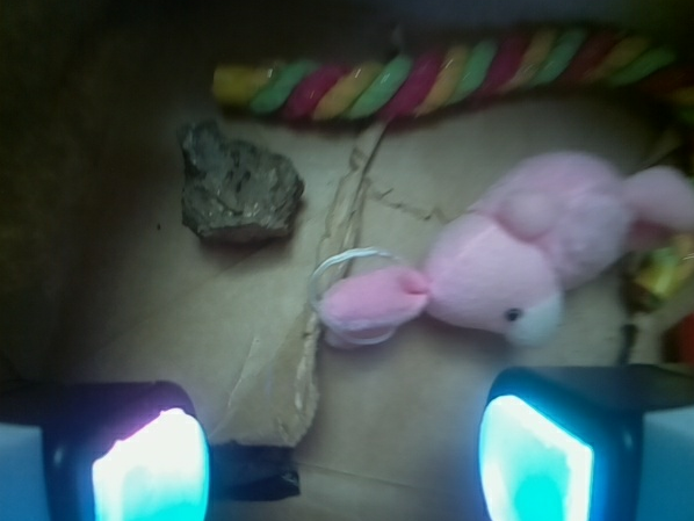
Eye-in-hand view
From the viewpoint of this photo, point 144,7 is 129 mm away.
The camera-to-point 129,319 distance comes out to 114 mm.
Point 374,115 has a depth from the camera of 127 mm.
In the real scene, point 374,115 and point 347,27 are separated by 38 mm, point to point.
